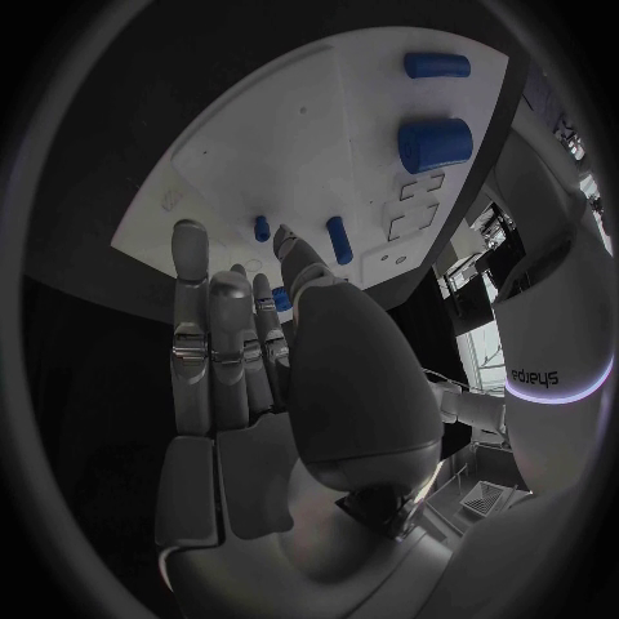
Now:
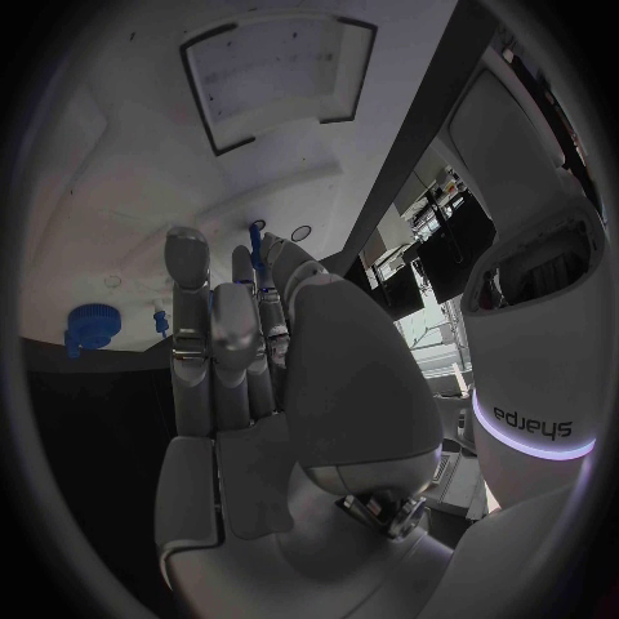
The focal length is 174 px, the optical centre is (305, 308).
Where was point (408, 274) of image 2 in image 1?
[479, 283]
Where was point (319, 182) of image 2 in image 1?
[413, 239]
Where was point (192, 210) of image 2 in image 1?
[363, 251]
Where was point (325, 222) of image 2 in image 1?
[413, 253]
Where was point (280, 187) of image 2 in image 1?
[398, 243]
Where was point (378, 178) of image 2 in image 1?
[441, 229]
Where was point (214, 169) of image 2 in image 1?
[377, 238]
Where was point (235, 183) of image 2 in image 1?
[382, 242]
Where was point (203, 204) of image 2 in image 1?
[368, 248]
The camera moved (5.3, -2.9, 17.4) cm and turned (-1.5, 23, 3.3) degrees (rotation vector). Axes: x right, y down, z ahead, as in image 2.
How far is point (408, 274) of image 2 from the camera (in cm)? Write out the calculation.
In image 1: (479, 283)
Lens distortion: too large to triangulate
Estimated depth ~ 141.1 cm
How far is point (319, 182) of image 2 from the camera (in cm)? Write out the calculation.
In image 1: (413, 239)
Lens distortion: too large to triangulate
Estimated depth ~ 11.7 cm
